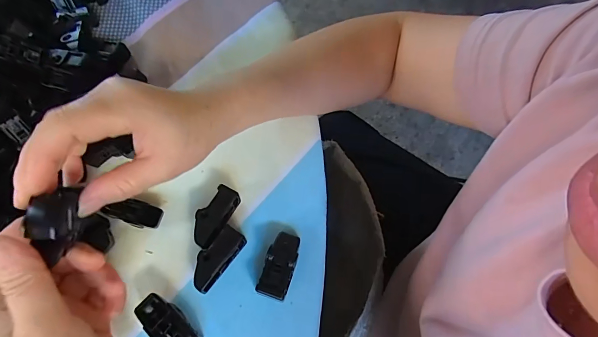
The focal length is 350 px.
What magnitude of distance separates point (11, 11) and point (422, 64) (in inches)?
14.31

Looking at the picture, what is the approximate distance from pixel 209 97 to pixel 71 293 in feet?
0.487

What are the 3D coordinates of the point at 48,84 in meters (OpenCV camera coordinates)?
(-0.210, -0.070, 0.283)

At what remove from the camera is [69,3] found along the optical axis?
0.336 meters

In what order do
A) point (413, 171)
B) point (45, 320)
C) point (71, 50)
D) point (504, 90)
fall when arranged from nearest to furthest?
1. point (45, 320)
2. point (504, 90)
3. point (71, 50)
4. point (413, 171)

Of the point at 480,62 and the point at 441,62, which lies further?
the point at 441,62

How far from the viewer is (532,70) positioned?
0.236 m

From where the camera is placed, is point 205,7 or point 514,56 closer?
point 514,56

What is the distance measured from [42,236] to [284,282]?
0.151 meters

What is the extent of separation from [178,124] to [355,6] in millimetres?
1572

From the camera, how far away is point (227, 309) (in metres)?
0.257

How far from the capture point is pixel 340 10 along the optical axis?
1.566m

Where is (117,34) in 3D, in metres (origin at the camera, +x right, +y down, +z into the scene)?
(-0.193, -0.142, 0.363)

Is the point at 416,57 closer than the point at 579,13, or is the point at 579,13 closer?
the point at 579,13

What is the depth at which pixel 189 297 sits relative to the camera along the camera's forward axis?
10.22 inches

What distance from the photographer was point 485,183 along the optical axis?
11.61 inches

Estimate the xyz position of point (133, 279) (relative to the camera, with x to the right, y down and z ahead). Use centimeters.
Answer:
(-12.5, 8.4, 26.1)

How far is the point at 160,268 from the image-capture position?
266mm

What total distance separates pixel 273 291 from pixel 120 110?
0.154 meters

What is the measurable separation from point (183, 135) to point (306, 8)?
1.490 m

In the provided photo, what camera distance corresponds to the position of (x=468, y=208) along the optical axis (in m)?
0.318

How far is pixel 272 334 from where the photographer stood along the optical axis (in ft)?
0.830

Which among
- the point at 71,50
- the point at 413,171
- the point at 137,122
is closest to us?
the point at 137,122
